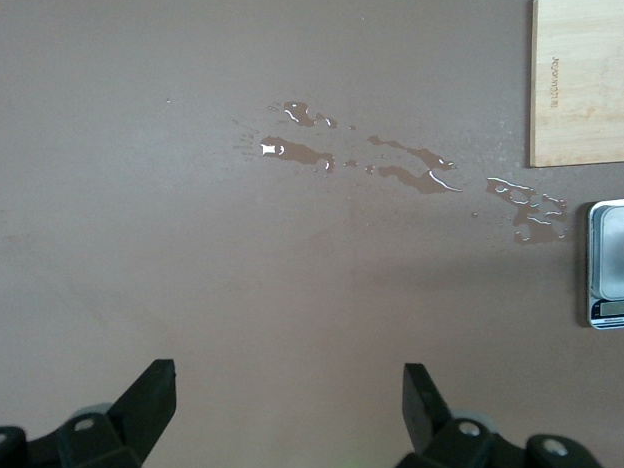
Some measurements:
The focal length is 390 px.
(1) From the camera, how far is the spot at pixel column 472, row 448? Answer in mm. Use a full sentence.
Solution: The spot at pixel column 472, row 448 appears at a camera distance of 95 millimetres.
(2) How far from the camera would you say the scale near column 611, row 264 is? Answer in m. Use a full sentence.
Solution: The estimated depth of the scale near column 611, row 264 from the camera is 0.572 metres.
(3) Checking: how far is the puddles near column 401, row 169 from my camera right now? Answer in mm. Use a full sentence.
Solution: In camera coordinates, the puddles near column 401, row 169 has a depth of 598 millimetres.
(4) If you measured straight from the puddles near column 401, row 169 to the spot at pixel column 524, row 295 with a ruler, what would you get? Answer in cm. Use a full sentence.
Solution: The segment joining the puddles near column 401, row 169 and the spot at pixel column 524, row 295 has a length of 28.8 centimetres.
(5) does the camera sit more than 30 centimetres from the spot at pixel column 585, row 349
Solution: yes
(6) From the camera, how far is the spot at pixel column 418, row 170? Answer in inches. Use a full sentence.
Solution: The distance between the lens and the spot at pixel column 418, row 170 is 23.5 inches.
